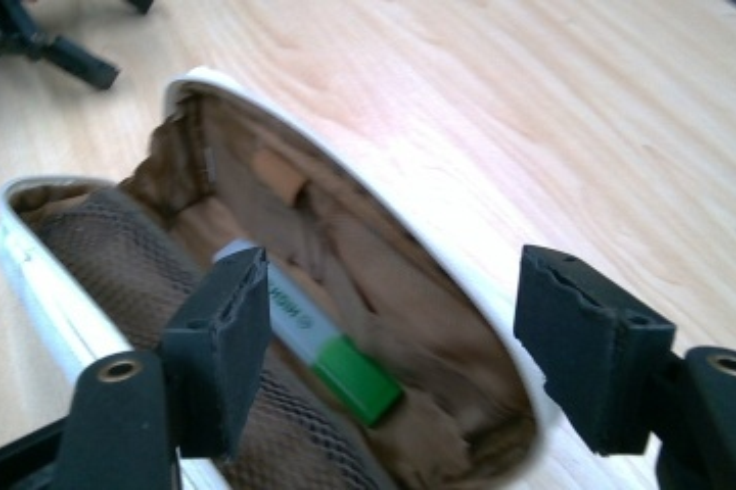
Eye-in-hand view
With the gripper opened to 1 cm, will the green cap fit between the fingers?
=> No.
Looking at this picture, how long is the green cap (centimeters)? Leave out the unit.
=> 4
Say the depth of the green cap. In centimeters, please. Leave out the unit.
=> 22
